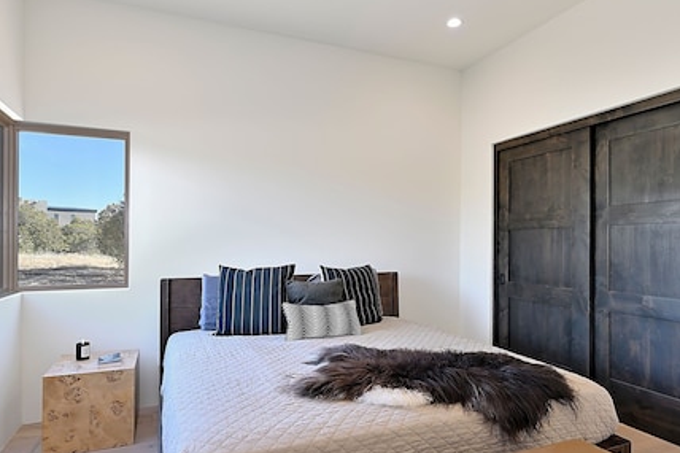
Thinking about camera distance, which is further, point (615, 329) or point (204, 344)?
point (615, 329)

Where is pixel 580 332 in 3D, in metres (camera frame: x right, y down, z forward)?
(1.80, 0.81, 3.18)

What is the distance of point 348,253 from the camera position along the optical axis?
3.75 metres

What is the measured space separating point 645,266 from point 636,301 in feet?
0.79

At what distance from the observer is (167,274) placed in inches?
124

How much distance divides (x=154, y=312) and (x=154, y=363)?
38 cm

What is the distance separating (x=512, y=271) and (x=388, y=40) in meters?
2.26

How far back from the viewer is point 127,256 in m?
3.06

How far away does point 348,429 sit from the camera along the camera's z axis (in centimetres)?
140

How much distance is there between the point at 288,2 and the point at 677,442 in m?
3.81

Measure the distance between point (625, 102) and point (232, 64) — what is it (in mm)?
2797

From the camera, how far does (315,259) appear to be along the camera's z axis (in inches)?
142

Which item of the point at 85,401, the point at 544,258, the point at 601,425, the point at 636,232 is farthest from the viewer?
the point at 544,258

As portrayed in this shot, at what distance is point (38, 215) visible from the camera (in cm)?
289

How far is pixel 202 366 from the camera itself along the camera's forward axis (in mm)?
2051

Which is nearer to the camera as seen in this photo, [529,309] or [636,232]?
[636,232]

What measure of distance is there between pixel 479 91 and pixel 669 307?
2450mm

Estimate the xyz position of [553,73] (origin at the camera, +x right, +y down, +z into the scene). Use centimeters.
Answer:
(164, -115, 345)

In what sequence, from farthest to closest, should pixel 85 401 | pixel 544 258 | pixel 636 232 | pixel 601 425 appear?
pixel 544 258, pixel 636 232, pixel 85 401, pixel 601 425

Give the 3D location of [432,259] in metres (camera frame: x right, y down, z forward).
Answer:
(0.89, 0.34, 4.11)

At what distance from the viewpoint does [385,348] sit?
7.81ft

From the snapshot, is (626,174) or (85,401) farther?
(626,174)

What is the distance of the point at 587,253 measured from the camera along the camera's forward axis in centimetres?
316
